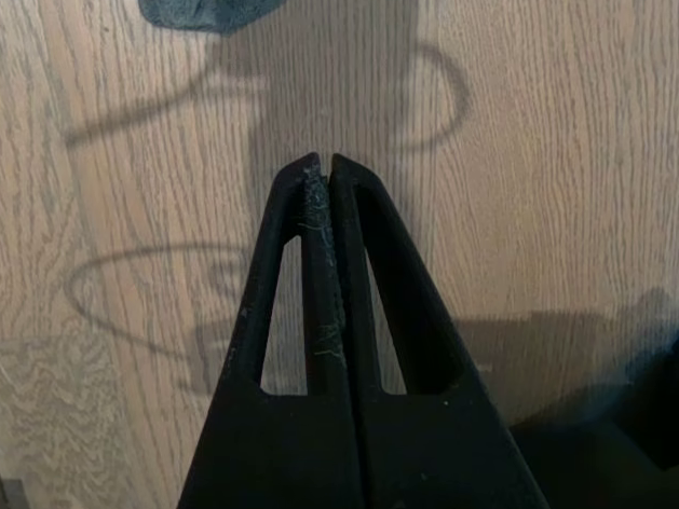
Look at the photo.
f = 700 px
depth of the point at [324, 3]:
44.4 cm.
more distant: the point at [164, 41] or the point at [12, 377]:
The point at [12, 377].
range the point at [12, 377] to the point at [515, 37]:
46.0 cm.
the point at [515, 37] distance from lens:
46.7 cm.
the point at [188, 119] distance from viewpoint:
47.2 cm.
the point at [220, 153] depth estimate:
48.5 cm.
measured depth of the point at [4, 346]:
54.0 cm.
